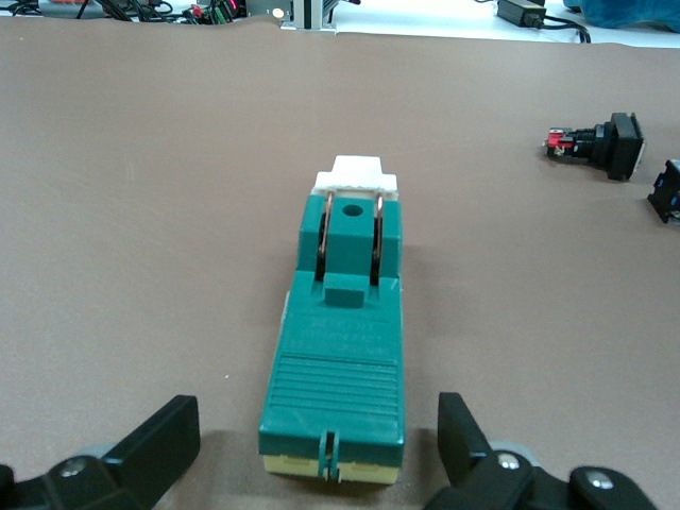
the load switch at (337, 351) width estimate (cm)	4.3
